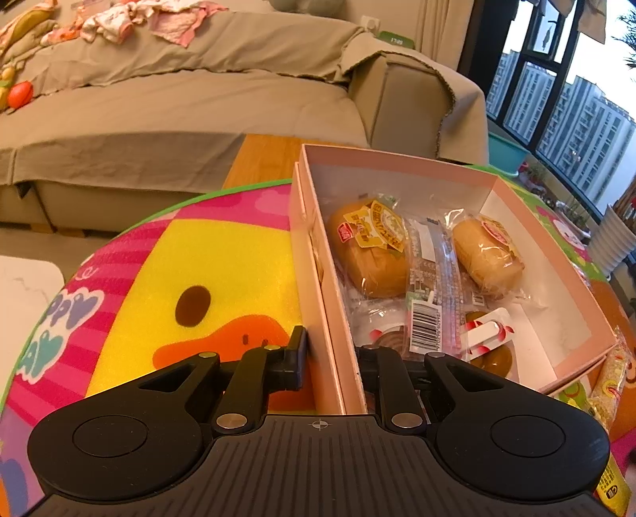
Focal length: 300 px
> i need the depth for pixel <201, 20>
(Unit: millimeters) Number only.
795
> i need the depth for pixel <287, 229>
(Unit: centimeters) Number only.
23.4
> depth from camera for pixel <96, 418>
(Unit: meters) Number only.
0.050
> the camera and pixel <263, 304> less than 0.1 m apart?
nope
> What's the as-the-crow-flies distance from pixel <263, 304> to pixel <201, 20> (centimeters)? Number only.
121.8
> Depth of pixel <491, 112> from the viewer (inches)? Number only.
109.1
